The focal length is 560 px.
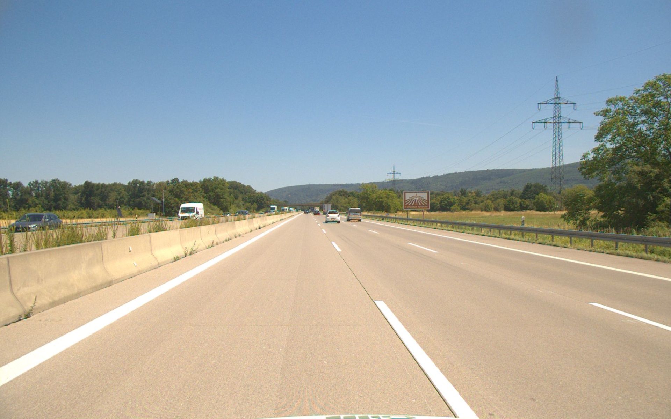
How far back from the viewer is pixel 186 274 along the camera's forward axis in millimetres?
13345

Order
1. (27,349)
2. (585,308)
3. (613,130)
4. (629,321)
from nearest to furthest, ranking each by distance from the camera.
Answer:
(27,349) < (629,321) < (585,308) < (613,130)

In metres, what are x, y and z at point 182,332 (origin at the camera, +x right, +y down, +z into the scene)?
(-1.99, 1.51, 7.06)

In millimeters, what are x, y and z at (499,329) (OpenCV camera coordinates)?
(2123, 1573, 7543)

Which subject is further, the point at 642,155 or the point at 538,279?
the point at 642,155

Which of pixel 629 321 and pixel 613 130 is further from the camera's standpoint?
pixel 613 130

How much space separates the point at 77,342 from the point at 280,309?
10.3 feet

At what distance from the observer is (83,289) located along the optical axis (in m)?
9.81

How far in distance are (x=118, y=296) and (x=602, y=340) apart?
25.3ft

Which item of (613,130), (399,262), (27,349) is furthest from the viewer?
(613,130)

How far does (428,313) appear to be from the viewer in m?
8.61

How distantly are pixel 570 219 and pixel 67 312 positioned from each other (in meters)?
40.6

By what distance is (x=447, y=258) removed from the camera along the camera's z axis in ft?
61.3

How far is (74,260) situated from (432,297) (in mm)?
6428

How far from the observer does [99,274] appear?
10793 millimetres

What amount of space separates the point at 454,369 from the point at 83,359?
147 inches

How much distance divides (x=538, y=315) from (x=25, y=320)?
24.0ft

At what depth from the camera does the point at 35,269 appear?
8.47 m

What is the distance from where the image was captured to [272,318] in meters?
8.04

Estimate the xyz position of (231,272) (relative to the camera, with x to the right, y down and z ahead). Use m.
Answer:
(-2.68, 1.55, 13.75)

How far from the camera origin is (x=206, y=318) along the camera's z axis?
26.1 ft

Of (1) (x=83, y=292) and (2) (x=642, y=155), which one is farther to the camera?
(2) (x=642, y=155)

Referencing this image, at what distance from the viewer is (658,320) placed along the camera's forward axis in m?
8.27
